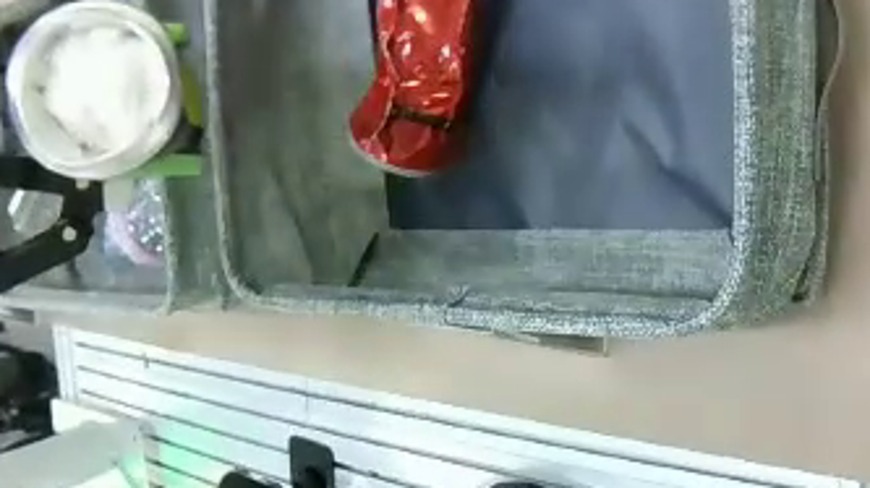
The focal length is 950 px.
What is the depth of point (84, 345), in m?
1.087
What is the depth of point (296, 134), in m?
0.502
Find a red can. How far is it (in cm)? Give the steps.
Position in the image: (421, 37)
Edges: (375, 28), (476, 51)
Size in pixels = √((476 - 375)² + (51 - 28)²) = 104 px
Actual size ≈ 4.9 cm
Distance = focal length · actual size / size in pixels = 950 · 4.9 / 104 = 44.8 cm
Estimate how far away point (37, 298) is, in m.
0.641
